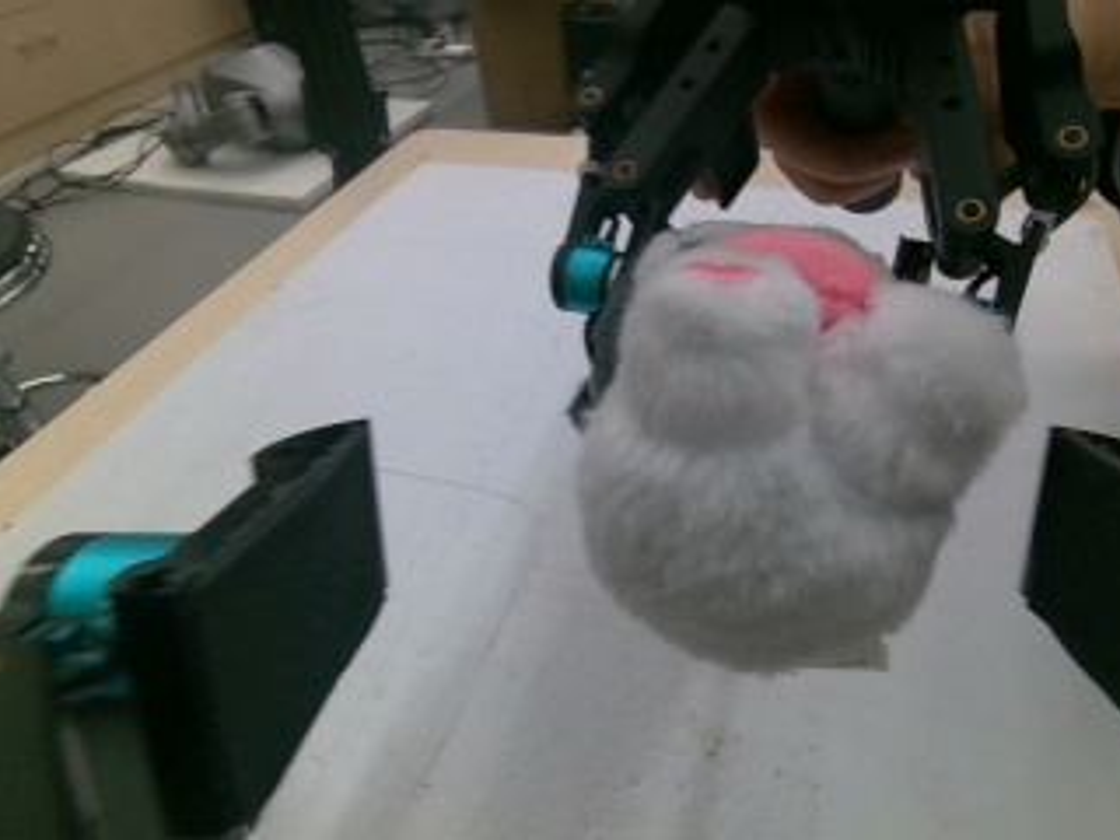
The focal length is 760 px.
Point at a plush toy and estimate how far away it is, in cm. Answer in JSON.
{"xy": [813, 397], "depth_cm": 8.6}
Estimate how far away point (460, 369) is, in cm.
41.0
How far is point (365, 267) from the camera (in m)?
0.50
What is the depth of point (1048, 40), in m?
0.14
